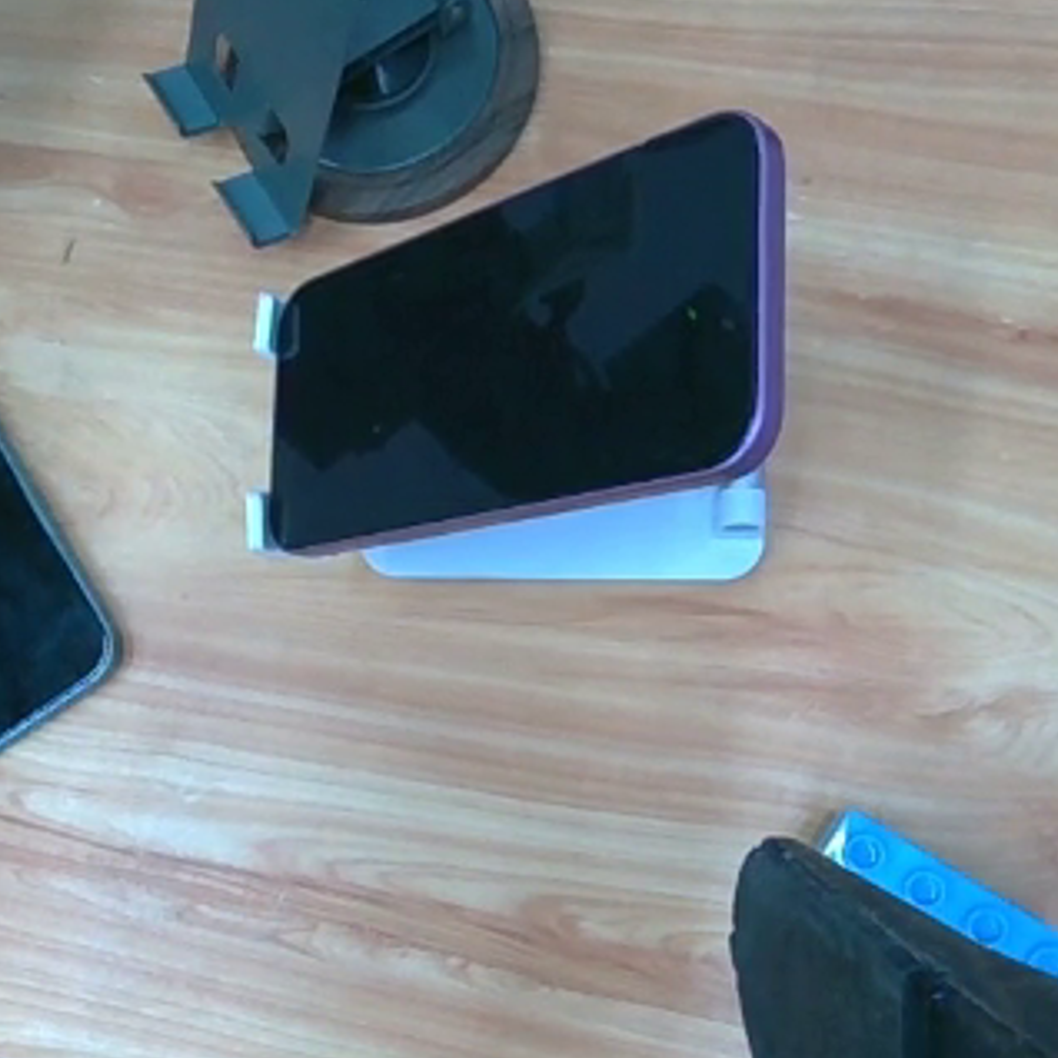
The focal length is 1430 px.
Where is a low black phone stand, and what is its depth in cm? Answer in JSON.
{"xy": [414, 134], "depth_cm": 40.7}
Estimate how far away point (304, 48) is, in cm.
36.5
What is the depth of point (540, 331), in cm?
29.8
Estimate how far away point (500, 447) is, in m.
0.303
